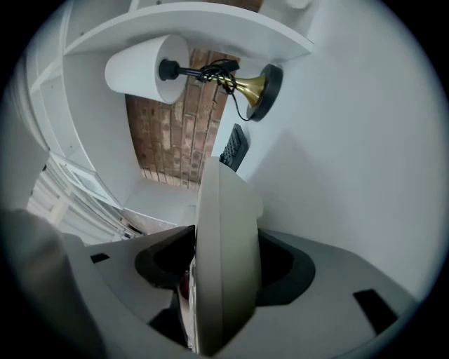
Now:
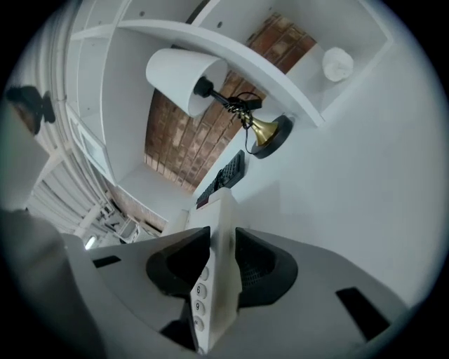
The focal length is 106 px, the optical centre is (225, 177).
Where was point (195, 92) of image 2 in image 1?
[162, 78]
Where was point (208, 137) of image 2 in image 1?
[196, 127]
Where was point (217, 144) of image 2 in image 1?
[208, 131]
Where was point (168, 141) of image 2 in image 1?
[159, 147]
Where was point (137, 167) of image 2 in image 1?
[139, 185]
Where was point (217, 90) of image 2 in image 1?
[185, 67]
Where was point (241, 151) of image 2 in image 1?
[236, 125]
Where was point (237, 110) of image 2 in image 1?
[213, 76]
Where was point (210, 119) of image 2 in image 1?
[192, 107]
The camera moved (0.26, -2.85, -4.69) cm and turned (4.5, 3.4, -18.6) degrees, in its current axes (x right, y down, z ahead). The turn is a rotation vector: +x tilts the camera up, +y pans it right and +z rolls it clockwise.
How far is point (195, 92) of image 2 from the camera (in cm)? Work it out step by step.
Same point in image 1: (162, 78)
Lens distortion: too large to triangulate
Depth by eye ≈ 22.2 cm
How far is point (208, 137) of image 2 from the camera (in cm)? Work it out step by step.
Same point in image 1: (196, 127)
Lens distortion: small
Corrected for the turn = (196, 127) rotated by (-4.5, -3.4, 18.6) degrees = (206, 129)
Disparity in y = 129 - 137 = -8 px, too small to triangulate
Depth by eye ≈ 50.7 cm
